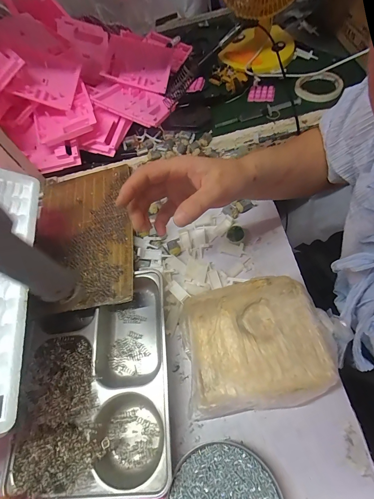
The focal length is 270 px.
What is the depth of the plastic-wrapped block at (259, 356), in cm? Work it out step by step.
Edge pixels: (185, 346), (333, 325)
Actual span ~ 20.9 cm
Apparent span = sqrt((333 - 185)**2 + (346 - 325)**2) = 149 px
Depth = focal length * actual span / apparent span = 270 * 20.9 / 149 = 37.9 cm
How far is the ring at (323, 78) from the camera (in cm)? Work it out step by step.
Edge pixels: (295, 93), (343, 83)
Actual span ~ 11.4 cm
Apparent span = sqrt((343 - 295)**2 + (93 - 83)**2) = 49 px
Depth = focal length * actual span / apparent span = 270 * 11.4 / 49 = 62.8 cm
